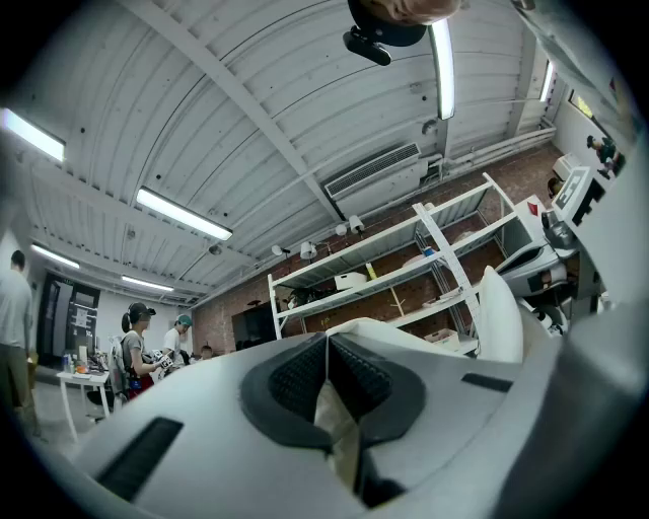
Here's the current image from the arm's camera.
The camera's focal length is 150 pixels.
If you measured straight from the spot at pixel (423, 265) to the spot at pixel (186, 280) with a ruler, what would you get (meters)? Round it. Digits only.

4.7

What's the depth of the spot at pixel (423, 265) in this frame (meters)? Round it. Digits only.

1.2

What's the distance from my viewpoint to the spot at pixel (186, 280) (meters)? Round it. Digits only.

3.1

If you measured from the camera, would the spot at pixel (431, 335) or the spot at pixel (230, 205) be closer?

spot at pixel (431, 335)

Does the spot at pixel (326, 159) sit beyond the 3.3 m mark from the camera? Answer yes or no.

no

The spot at pixel (290, 238) closer than the spot at pixel (349, 284)? Answer yes or no.

no

